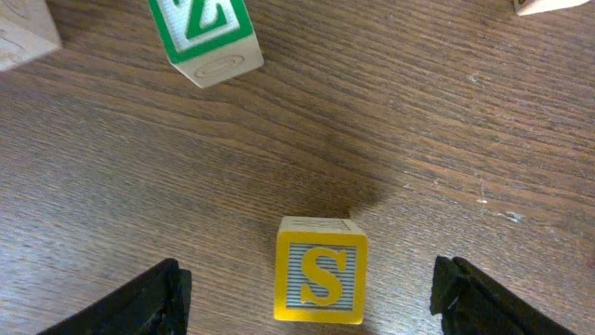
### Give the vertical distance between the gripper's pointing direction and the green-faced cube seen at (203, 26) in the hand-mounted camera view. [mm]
Up 72 millimetres

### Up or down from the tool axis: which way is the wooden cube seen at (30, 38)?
Up

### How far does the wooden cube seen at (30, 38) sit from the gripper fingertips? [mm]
About 139 millimetres

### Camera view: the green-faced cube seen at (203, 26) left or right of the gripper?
Left

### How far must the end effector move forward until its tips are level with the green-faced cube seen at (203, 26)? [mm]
About 33 millimetres

